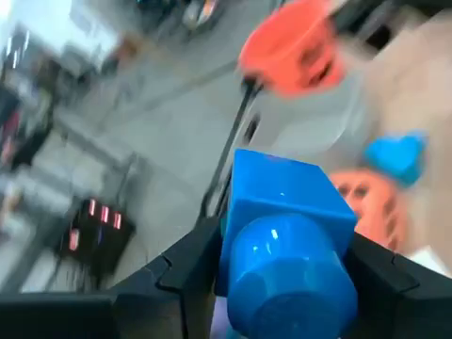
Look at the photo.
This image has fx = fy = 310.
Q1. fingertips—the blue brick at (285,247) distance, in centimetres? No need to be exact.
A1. About 5 cm

